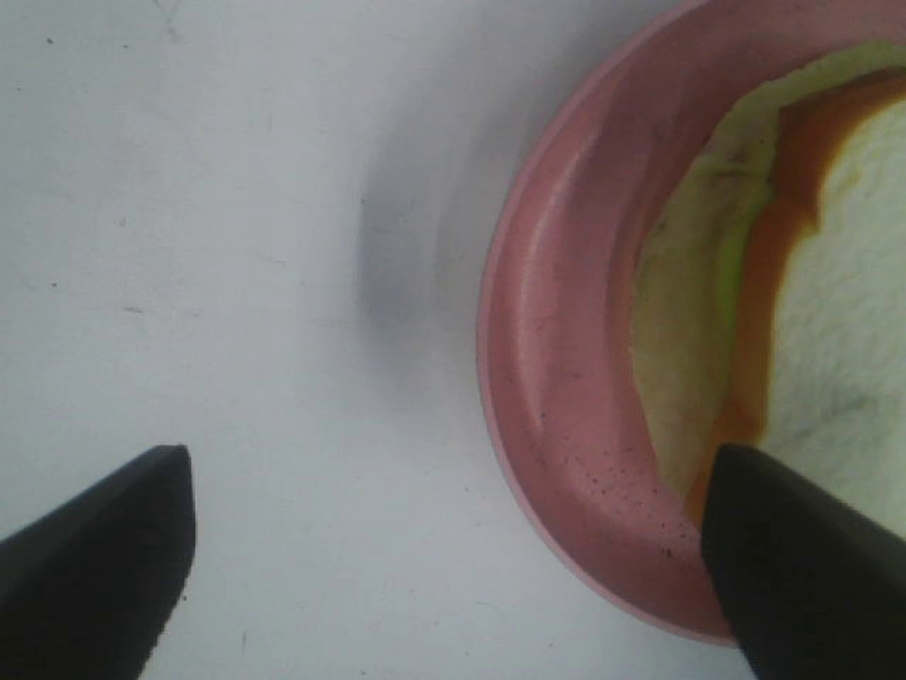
Input: From the camera's view, is it false that the sandwich at pixel (850, 255) is to the left of the gripper?
Output: yes
Input: On which side should I place a label so it sits over the sandwich at pixel (850, 255), left or right?
Output: right
